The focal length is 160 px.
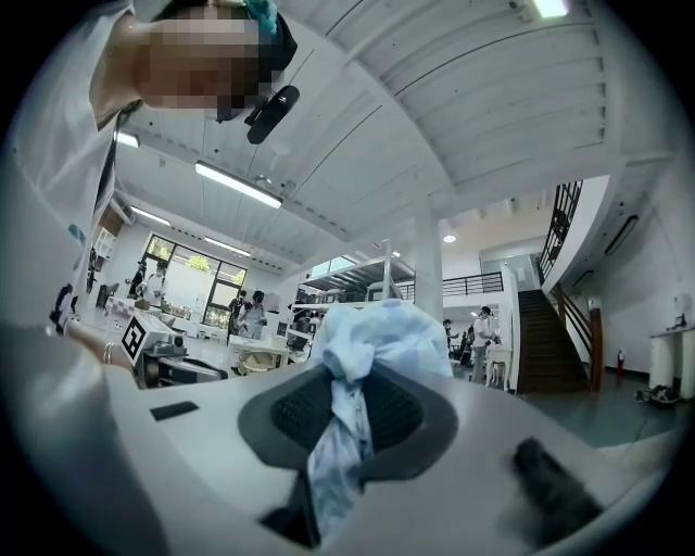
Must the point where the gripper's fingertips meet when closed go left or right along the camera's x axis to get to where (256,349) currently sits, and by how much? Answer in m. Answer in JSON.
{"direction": "left", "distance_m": 1.208}

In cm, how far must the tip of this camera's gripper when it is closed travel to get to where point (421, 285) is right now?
168.4

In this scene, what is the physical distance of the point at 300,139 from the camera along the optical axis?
1397 mm

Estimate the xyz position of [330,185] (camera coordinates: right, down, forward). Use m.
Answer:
(-0.282, -1.232, 2.013)

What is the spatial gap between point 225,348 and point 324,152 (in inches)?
198.96

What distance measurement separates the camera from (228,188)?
2087mm

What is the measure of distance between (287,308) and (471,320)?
752.7cm

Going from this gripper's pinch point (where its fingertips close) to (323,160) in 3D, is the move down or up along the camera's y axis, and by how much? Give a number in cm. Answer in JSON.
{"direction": "up", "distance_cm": 140.3}

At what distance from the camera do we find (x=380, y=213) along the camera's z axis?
2.42 meters

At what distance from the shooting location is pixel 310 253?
419.8cm

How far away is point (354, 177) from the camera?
1847 mm

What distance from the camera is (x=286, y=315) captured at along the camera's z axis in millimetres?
5525

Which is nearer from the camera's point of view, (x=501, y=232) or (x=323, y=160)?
(x=323, y=160)

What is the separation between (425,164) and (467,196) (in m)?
0.59

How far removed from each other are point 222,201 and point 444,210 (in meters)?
3.58

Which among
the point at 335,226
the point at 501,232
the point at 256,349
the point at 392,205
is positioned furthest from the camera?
the point at 501,232

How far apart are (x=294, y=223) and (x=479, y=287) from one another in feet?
23.24

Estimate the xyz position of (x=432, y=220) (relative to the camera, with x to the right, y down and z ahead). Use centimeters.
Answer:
(96.5, -68.0, 180.0)

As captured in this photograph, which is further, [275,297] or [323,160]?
[275,297]

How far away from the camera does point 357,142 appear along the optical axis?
4.595ft

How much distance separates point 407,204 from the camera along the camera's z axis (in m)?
2.11

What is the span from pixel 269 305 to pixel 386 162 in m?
5.33

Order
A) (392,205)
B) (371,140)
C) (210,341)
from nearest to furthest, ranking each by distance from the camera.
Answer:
(371,140) < (392,205) < (210,341)

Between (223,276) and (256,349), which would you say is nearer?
(256,349)

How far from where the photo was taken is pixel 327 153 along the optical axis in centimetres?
155.8

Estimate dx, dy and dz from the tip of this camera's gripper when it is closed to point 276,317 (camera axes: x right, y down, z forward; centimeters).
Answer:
(-248.0, 126.0, 497.3)

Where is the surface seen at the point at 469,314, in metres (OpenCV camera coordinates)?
(5.136, 1.595, 6.226)
